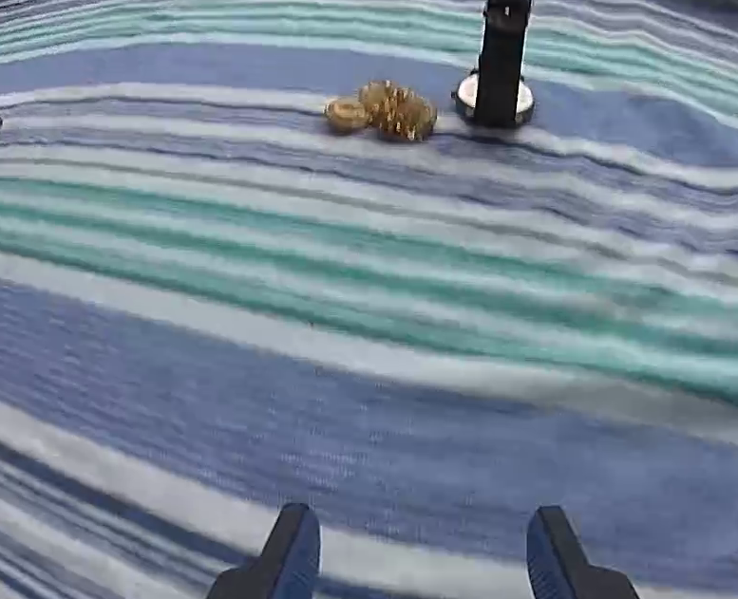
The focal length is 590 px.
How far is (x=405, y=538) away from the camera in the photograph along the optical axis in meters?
0.155

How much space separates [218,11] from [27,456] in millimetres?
328

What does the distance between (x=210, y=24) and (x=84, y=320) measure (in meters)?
0.248

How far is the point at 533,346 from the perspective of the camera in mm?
191

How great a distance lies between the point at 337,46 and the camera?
0.324 m

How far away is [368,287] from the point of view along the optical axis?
0.212 meters

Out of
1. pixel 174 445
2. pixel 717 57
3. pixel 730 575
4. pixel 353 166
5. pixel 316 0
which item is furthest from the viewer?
pixel 316 0

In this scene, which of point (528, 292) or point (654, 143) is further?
point (654, 143)

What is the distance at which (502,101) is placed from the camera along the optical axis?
25.3 centimetres

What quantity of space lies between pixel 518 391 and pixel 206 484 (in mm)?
103

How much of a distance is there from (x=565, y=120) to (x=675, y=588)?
21.9 cm

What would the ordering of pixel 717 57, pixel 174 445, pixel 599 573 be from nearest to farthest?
pixel 599 573 → pixel 174 445 → pixel 717 57

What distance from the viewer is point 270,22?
35.3 cm

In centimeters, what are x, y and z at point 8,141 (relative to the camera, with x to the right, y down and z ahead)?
(-22.7, -10.3, 30.5)

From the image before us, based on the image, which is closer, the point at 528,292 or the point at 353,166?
the point at 528,292

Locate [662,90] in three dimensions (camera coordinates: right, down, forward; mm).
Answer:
(161, -122, 283)

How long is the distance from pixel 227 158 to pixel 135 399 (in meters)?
0.126

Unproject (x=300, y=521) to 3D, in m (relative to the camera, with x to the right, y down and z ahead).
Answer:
(-0.014, 0.042, 0.105)

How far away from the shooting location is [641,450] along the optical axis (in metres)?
0.165

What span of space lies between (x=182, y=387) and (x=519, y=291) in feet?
0.405

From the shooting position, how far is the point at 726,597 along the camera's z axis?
13.2 cm

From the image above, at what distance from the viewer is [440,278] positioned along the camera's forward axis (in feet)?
0.697
